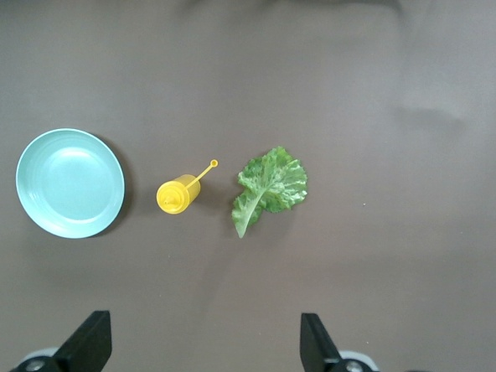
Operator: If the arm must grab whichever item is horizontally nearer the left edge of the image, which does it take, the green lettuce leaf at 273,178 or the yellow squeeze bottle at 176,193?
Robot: the yellow squeeze bottle
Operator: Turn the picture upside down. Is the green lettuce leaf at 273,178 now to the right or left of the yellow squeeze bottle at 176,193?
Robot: left
